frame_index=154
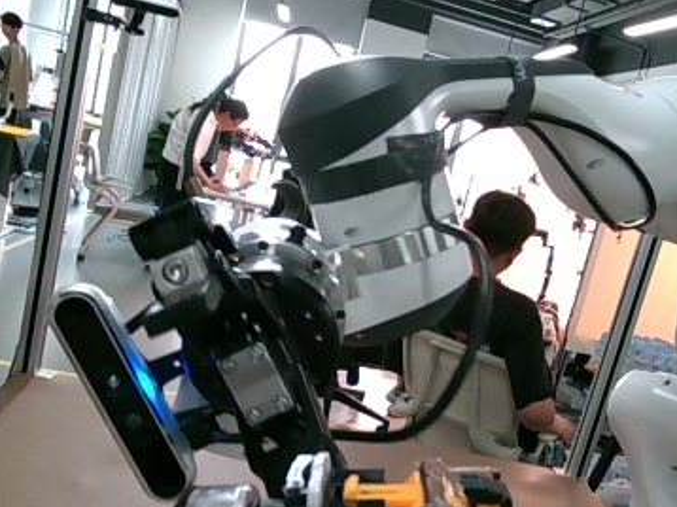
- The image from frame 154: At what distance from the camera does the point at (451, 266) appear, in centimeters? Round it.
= 45
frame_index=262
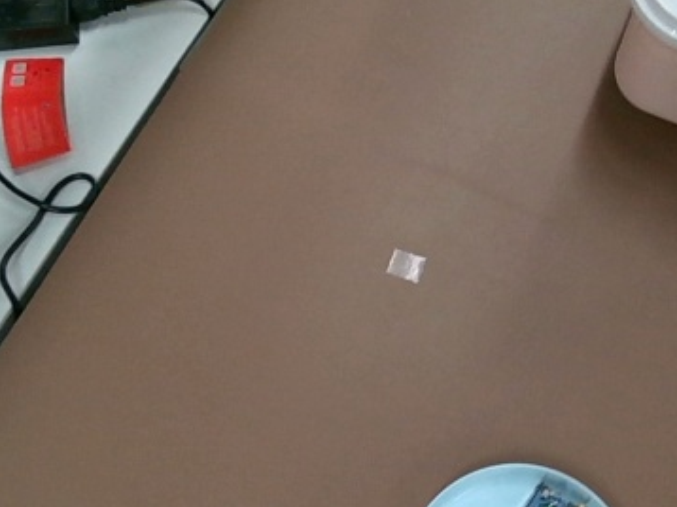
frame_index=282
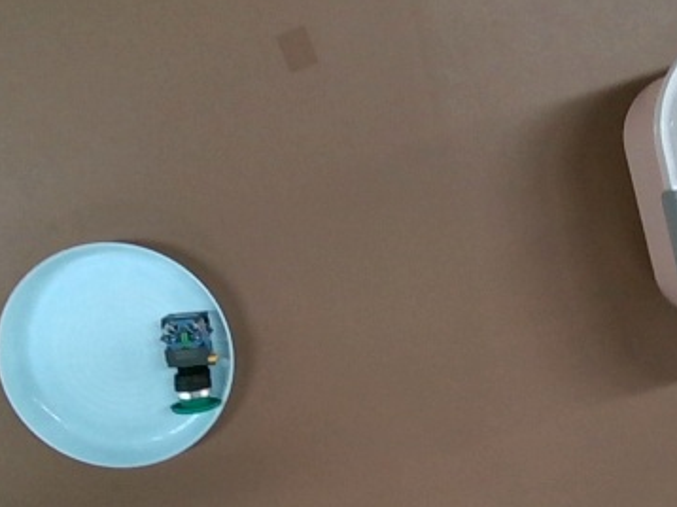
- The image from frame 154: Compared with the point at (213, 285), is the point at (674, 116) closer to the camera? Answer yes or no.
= No
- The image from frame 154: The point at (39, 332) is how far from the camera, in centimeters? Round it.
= 143
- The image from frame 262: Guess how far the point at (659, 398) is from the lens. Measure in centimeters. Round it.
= 59
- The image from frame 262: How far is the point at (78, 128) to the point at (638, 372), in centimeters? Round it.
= 55
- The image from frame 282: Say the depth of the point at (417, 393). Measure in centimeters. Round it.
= 61
